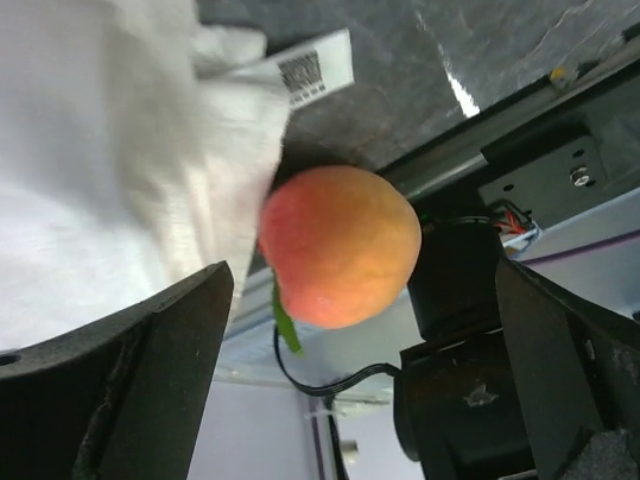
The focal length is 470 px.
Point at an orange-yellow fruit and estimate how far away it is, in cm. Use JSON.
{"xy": [341, 233], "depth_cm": 18.7}
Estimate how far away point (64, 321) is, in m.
0.20
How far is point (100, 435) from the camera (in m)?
0.08
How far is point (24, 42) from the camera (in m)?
0.10
